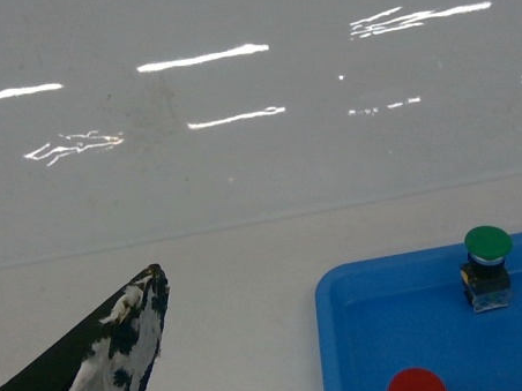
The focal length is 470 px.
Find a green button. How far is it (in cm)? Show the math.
Location: (486, 242)
Edge pixels: (465, 243), (512, 243)
Span in pixels = 512 - 465 = 47 px
Real span ≈ 3.7 cm
Distance from the camera = focal length · real span / span in pixels = 470 · 3.7 / 47 = 37.0 cm
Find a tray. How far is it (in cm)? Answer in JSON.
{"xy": [394, 313], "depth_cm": 43.5}
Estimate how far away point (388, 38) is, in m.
0.559
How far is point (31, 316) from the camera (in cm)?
51.9
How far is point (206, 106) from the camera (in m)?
0.573
